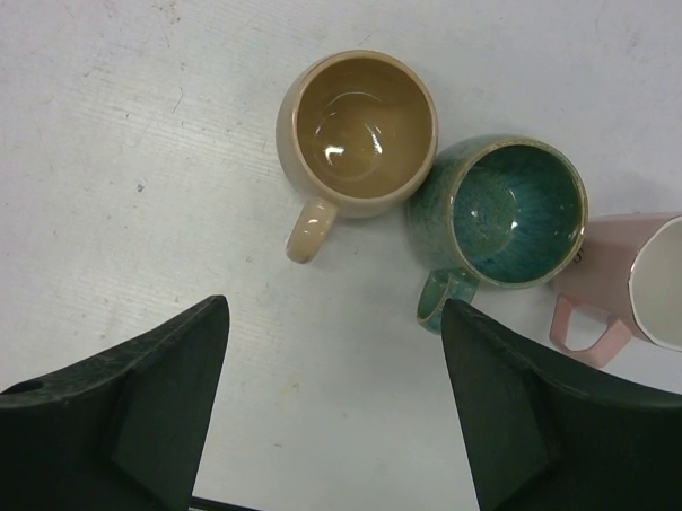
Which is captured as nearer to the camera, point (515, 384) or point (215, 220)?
point (515, 384)

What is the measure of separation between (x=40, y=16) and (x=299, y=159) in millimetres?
219

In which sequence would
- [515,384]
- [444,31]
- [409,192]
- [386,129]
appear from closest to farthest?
[515,384] → [409,192] → [386,129] → [444,31]

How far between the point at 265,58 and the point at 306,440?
290 mm

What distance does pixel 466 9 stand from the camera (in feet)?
1.082

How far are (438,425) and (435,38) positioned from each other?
0.994ft

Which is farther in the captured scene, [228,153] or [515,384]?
[228,153]

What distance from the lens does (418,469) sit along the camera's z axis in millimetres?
365

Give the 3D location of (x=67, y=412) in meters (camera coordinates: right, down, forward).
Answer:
(-0.038, 0.022, 0.062)

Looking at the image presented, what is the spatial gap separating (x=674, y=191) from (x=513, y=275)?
0.614 ft

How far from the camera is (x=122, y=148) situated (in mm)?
314

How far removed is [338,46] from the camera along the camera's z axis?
323mm

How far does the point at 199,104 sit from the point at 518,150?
0.720 ft

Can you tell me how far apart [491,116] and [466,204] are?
0.236ft

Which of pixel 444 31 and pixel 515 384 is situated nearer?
pixel 515 384

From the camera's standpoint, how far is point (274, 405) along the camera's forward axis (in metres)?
0.345

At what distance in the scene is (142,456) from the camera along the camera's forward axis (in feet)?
0.280

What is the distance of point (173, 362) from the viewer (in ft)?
0.330

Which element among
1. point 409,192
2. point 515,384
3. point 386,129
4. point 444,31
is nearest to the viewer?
point 515,384

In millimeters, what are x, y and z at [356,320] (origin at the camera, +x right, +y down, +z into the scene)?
(12, 50, 345)

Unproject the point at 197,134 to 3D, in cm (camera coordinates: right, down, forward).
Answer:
(-10.3, -8.7, 31.8)

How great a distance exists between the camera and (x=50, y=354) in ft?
1.061

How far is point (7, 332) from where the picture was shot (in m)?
0.319
